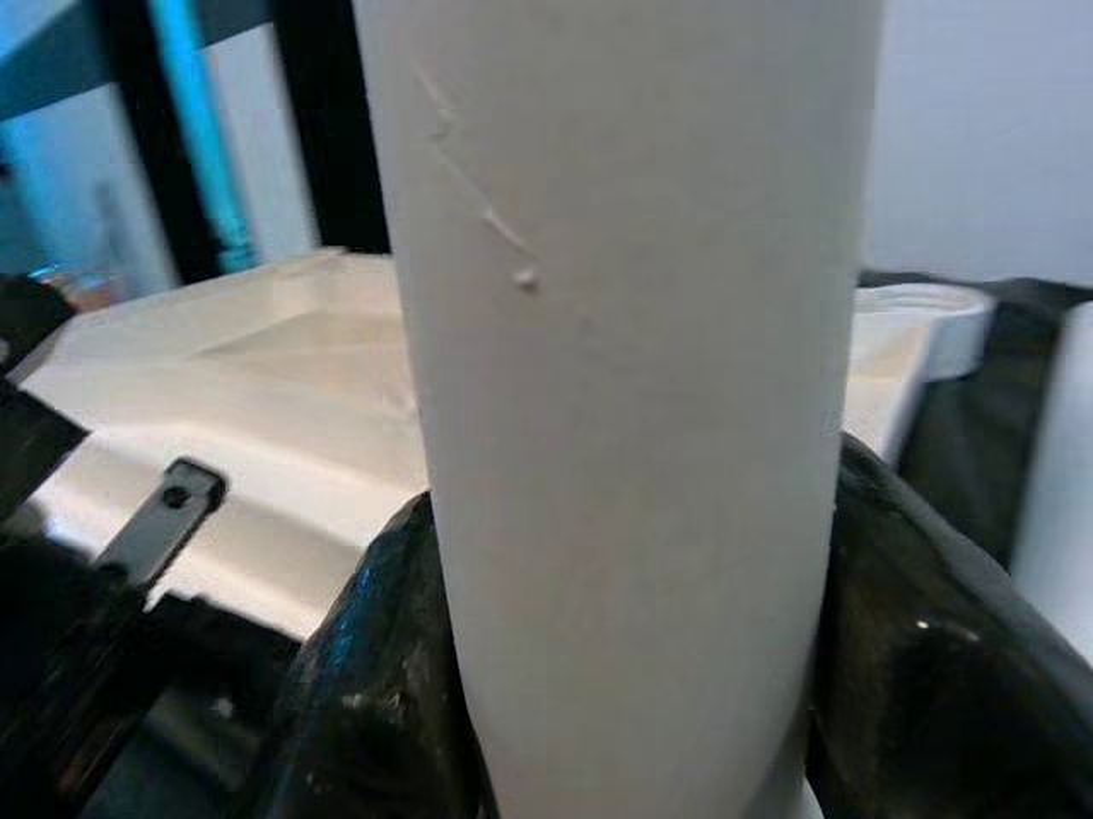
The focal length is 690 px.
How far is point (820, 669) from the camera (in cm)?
6.2
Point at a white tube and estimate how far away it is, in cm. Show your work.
Position in the image: (590, 473)
Edges: (422, 409), (839, 409)
Span in the image = 839 − 422 = 417 px
Actual span ≈ 3.4 cm
Depth = focal length × actual span ÷ span in the image = 690 × 3.4 ÷ 417 = 5.6 cm
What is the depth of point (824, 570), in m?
0.062
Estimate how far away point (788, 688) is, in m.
0.061
